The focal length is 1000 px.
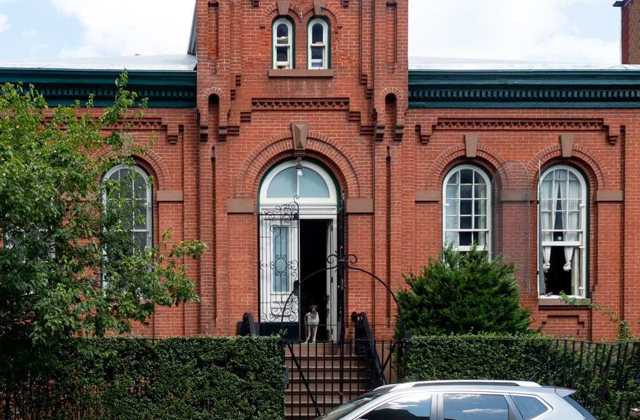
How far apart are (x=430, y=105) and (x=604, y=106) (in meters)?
3.37

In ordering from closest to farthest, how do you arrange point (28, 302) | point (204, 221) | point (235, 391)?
point (28, 302) < point (235, 391) < point (204, 221)

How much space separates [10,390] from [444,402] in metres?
6.41

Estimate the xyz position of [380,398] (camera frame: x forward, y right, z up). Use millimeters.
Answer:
(11368, 668, -2108)

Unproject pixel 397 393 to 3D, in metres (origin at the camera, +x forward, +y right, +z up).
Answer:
(11.42, 0.85, -2.06)

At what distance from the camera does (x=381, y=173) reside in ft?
62.1

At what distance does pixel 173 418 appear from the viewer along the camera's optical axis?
47.6ft

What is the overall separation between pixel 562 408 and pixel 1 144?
716cm

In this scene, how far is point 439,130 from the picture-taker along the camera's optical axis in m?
19.3

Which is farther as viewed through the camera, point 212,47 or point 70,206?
point 212,47

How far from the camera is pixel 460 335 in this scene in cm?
1556

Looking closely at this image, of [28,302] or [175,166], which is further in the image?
[175,166]

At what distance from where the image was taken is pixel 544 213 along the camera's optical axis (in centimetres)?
1971

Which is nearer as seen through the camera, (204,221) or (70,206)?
(70,206)

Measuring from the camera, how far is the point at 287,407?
53.8ft

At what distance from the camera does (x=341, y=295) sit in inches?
752

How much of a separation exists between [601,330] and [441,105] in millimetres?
5198

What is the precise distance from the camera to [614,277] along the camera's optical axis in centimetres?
1974

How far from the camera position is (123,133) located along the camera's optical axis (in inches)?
725

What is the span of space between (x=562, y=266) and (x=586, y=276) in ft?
1.55

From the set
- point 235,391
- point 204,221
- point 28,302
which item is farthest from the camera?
point 204,221

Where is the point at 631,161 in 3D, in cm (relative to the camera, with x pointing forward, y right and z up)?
(1978, 587, 92)

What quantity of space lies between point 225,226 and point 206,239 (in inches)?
16.7
